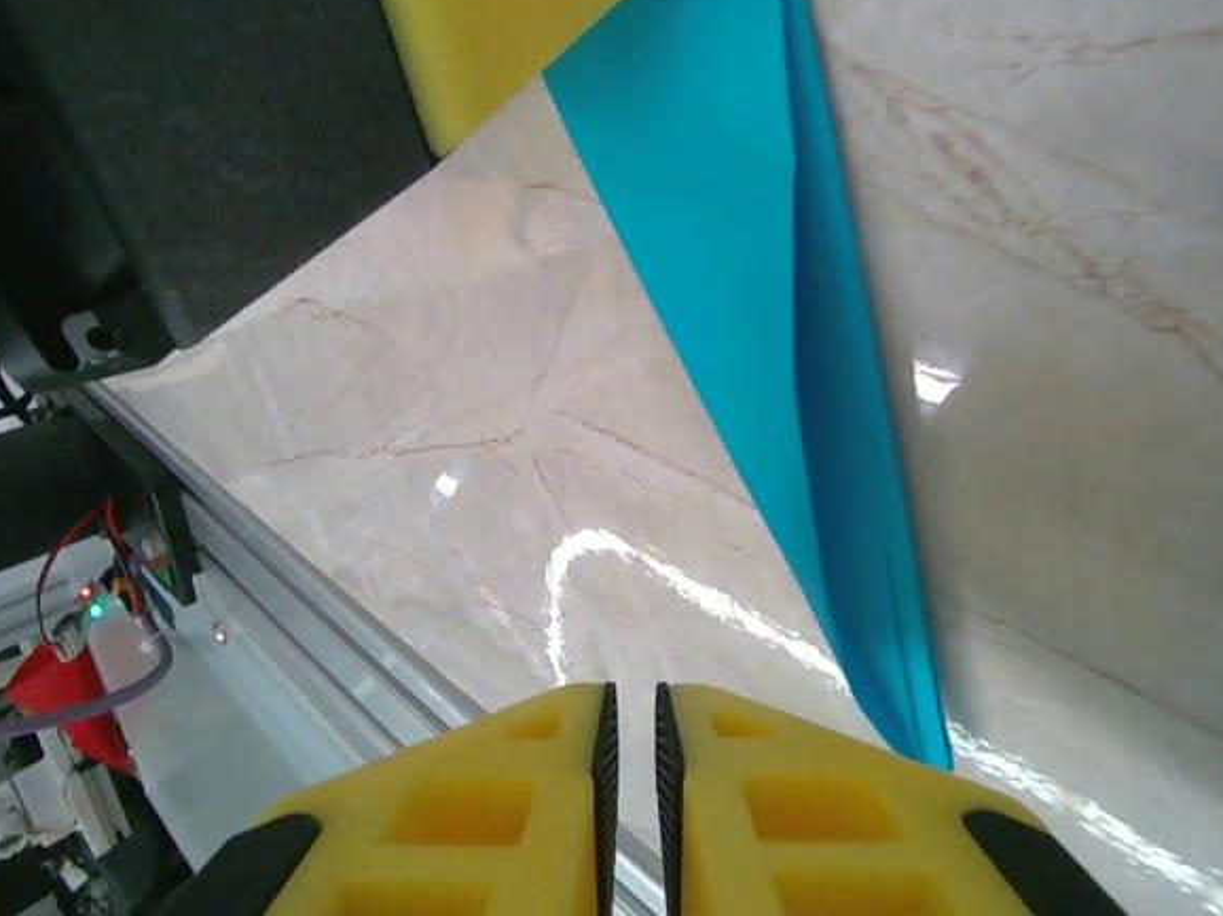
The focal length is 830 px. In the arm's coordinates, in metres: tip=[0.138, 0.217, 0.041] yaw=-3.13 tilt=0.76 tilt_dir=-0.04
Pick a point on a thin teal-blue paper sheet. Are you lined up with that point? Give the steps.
Thin teal-blue paper sheet: at (690, 100)
Where the gripper would land if lowered straight down: (805, 588)
Gap right in the image ≈ -0.020 m
Gap up in the image ≈ 0.063 m
Image right, in the arm's axes = (cos(yaw), sin(yaw)) = (cos(-3.13), sin(-3.13)) = (-1.000, -0.012)
Image up, in the arm's axes = (-sin(yaw), cos(yaw)) = (0.012, -1.000)
Move = gap right × image right + gap up × image up = -0.020 × (-1.000, -0.012) + 0.063 × (0.012, -1.000) = (0.021, -0.063) m
Target = tip + move = (0.138, 0.217) + (0.021, -0.063) = (0.159, 0.154) m
Length of the move = √(0.021² + (-0.063)²) = 0.066 m
Lined up (within 0.02 m)? 0.066 ≥ 0.02, so no
